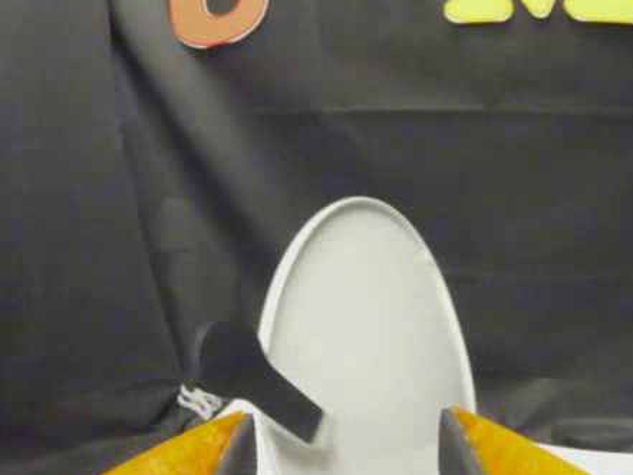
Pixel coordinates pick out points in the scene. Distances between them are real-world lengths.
I'd like to know the distance between the point at x=177, y=415 and the point at x=320, y=33.
1.063 meters.
Checking: how far is the point at x=612, y=320 from the point at x=503, y=121?
0.494 meters.
Which of the point at x=177, y=415 or the point at x=503, y=121 is the shorter distance from the camera?
The point at x=503, y=121.
Tell me how far into the scene the point at x=320, y=33 sits, measured from the camera.
0.835 meters.
Check whether the distance from the camera to the point at x=478, y=269 is below 0.5 meters. Return a boolean.
False
